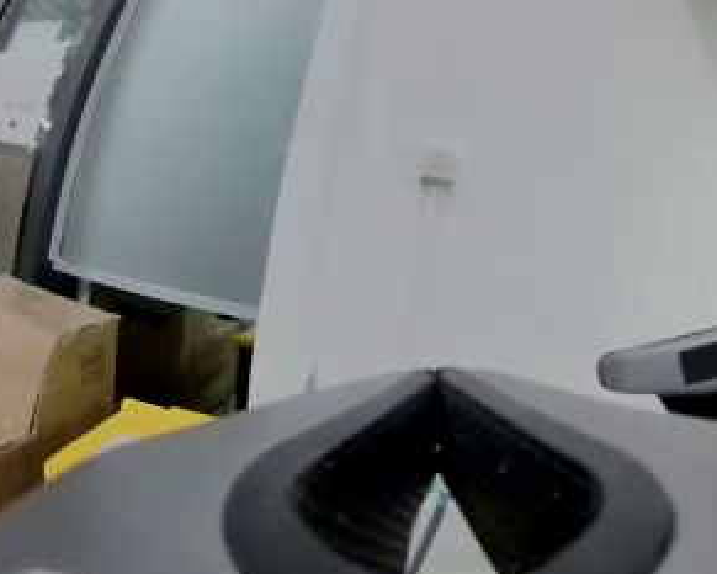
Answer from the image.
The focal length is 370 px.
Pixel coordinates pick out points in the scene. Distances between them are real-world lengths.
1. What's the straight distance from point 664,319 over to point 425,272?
75.2 cm.
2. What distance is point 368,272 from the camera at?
89.2 cm.
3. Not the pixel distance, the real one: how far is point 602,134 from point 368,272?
76.6 cm.
